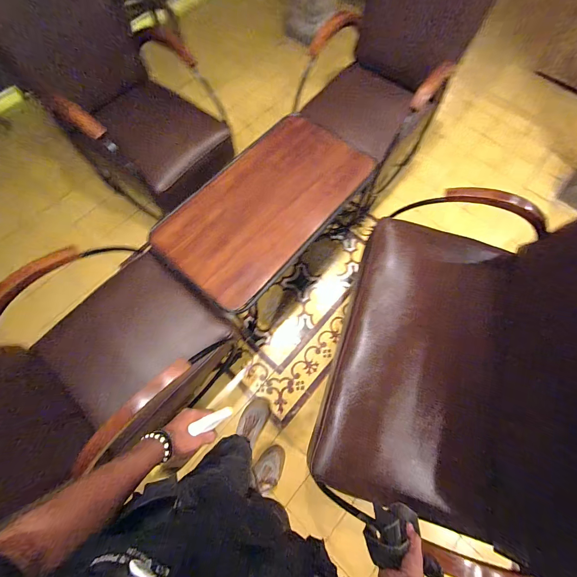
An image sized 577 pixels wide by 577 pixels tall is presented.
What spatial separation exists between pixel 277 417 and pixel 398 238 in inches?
36.85

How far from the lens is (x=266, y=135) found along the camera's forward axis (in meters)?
1.215

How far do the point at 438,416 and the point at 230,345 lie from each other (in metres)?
0.758

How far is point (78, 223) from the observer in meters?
1.561

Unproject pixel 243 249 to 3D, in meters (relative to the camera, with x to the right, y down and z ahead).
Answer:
(-0.167, -0.145, 1.036)

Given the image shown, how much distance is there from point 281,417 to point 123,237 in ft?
4.821

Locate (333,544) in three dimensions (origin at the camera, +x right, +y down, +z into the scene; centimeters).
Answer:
(17.9, 101.7, 111.1)

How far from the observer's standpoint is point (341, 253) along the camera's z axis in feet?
5.132

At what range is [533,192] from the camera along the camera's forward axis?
1965mm

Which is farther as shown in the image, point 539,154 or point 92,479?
point 539,154

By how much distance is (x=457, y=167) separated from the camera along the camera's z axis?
5.974ft

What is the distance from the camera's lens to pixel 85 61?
1047mm

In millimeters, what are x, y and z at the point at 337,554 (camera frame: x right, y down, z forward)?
(190, 1037, 1090)

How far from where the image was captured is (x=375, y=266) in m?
1.121

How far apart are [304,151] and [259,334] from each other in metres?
0.863

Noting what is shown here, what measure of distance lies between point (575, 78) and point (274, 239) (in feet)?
8.004

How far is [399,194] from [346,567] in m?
1.916

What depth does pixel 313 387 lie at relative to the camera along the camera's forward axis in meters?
1.332

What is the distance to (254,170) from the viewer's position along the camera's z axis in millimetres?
1155

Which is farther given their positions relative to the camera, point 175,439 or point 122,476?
point 175,439

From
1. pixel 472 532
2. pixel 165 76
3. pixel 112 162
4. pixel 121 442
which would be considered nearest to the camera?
pixel 121 442

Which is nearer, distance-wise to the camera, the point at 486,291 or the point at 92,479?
the point at 92,479

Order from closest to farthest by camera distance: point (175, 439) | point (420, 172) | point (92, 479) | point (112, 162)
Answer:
1. point (92, 479)
2. point (175, 439)
3. point (112, 162)
4. point (420, 172)
